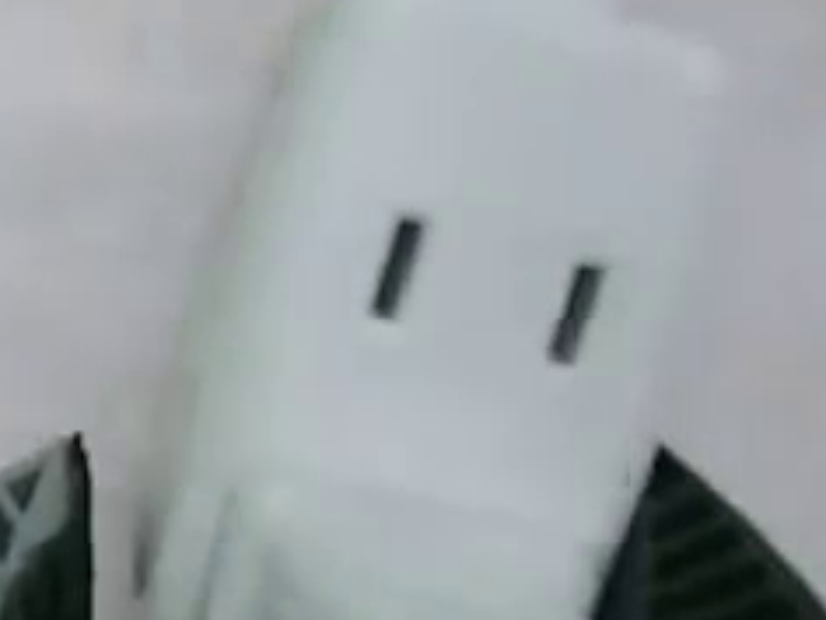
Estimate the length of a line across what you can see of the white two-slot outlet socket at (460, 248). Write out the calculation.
Real span ≈ 3.4 cm
Edges: (239, 207), (676, 289)
Apparent span = √((676 - 239)² + (289 - 207)²) = 445 px
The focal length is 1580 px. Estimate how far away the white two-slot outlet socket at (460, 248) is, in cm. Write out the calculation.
Depth = focal length · real span / apparent span = 1580 · 3.4 / 445 = 12.1 cm
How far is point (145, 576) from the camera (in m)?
0.132
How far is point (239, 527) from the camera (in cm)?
12.0
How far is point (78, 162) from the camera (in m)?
0.127
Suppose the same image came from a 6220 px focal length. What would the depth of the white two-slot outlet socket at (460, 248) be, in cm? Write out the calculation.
Depth = focal length · real span / apparent span = 6220 · 3.4 / 445 = 47.5 cm
